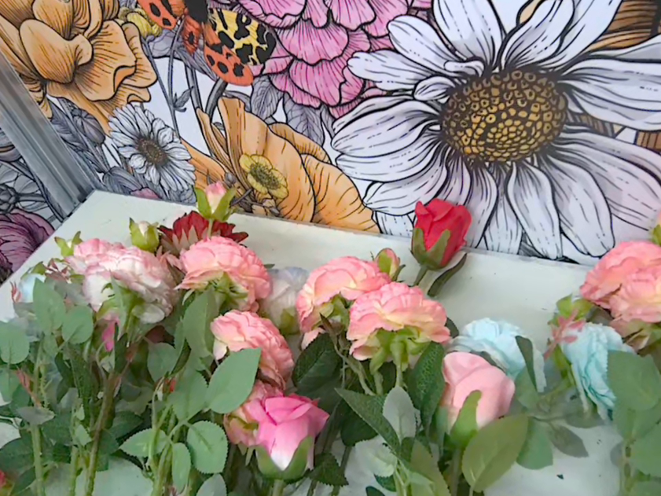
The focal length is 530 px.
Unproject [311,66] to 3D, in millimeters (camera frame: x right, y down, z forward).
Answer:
(-15, -149, 496)

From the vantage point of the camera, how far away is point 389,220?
0.581m

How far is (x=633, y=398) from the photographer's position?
0.327 m

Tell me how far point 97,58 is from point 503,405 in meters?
0.553

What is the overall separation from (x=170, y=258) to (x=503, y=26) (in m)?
0.354

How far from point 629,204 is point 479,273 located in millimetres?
139

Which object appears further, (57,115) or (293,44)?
(57,115)

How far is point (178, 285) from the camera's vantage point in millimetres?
480

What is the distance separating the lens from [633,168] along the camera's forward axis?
1.365 feet

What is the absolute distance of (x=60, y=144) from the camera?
77.7 cm

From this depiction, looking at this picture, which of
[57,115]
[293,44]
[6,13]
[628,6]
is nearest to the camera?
[628,6]

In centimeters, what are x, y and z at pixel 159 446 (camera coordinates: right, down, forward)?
(-12.3, 13.5, 37.6)

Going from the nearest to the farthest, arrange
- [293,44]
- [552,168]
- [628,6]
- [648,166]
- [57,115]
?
[628,6] → [648,166] → [552,168] → [293,44] → [57,115]

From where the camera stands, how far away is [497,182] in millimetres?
485

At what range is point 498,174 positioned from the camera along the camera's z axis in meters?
0.477

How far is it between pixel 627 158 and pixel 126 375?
458 millimetres

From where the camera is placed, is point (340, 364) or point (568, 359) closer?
point (568, 359)

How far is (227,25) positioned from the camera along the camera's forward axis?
0.510 metres

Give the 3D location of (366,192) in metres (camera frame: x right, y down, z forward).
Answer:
(0.040, -0.052, 0.571)

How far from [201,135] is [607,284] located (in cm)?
45.4

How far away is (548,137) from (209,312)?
301 mm

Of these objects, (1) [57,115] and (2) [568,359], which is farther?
(1) [57,115]

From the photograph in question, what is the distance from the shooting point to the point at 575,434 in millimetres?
370
